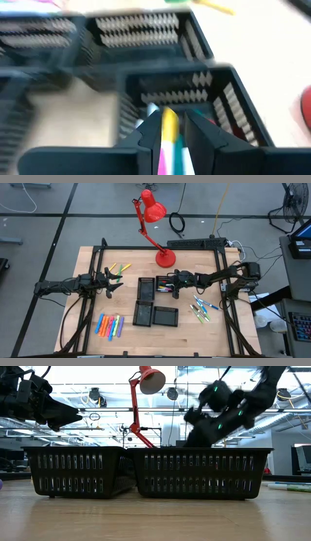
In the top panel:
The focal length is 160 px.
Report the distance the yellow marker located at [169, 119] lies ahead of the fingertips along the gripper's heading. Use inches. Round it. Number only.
2

